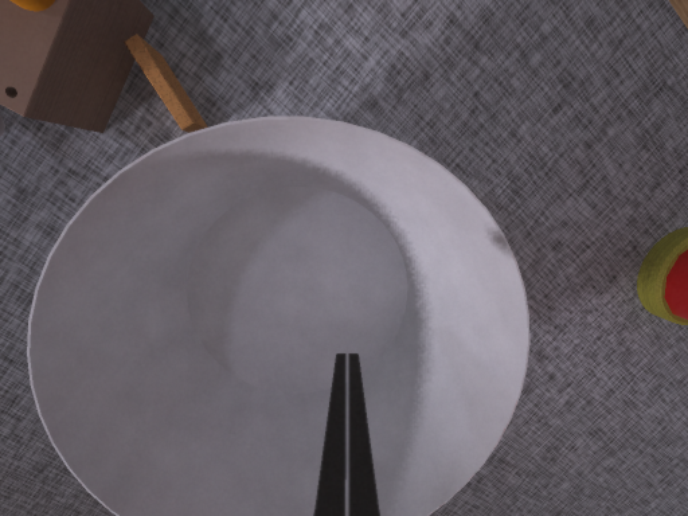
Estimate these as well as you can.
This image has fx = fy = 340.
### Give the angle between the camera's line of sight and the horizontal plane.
Roughly 75 deg.

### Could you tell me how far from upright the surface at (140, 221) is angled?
Roughly 15 deg.

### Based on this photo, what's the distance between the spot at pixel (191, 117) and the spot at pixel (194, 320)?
Roughly 151 mm.

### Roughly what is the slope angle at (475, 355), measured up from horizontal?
Roughly 76 deg.

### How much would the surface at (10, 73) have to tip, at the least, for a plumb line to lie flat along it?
Roughly 90 deg.

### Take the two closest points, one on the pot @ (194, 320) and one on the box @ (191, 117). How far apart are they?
Roughly 40 mm.

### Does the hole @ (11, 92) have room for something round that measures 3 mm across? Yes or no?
Yes.

